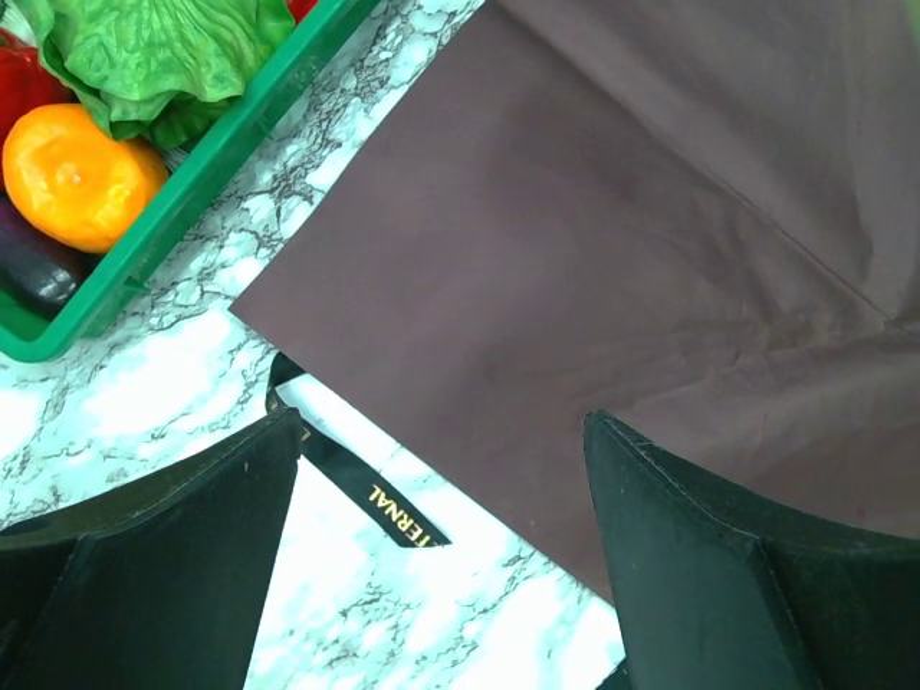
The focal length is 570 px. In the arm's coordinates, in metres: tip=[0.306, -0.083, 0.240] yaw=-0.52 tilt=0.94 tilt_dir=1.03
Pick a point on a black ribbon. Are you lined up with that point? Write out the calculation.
Black ribbon: pixel (347, 470)
Going straight down, the gripper lands at: (443, 401)
Gap right in the picture ≈ -0.063 m
Gap up in the picture ≈ -0.045 m
Picture right, in the arm's axes = (cos(yaw), sin(yaw)) = (cos(-0.52), sin(-0.52)) = (0.868, -0.497)
Picture up, in the arm's axes = (-sin(yaw), cos(yaw)) = (0.497, 0.868)
Move = gap right × picture right + gap up × picture up = -0.063 × (0.868, -0.497) + (-0.045) × (0.497, 0.868) = (-0.077, -0.008) m
New position = tip + move = (0.306, -0.083) + (-0.077, -0.008) = (0.229, -0.091) m
Length of the move = √((-0.077)² + (-0.008)²) = 0.077 m
Lined up (within 0.02 m)? 0.077 ≥ 0.02, so no
